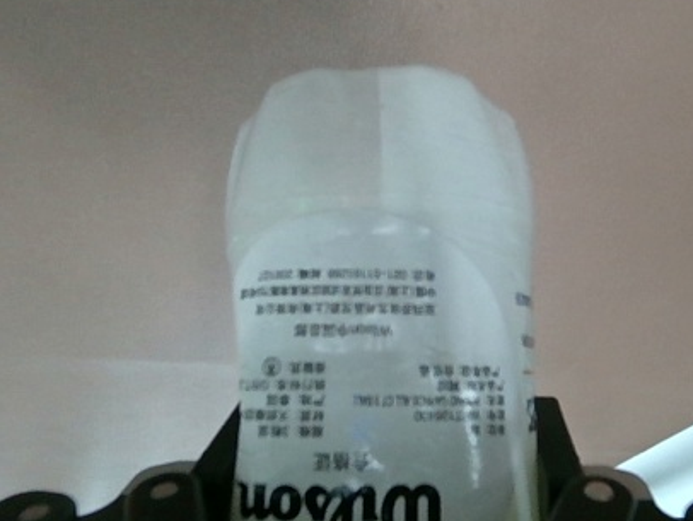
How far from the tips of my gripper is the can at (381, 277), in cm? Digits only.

6.4

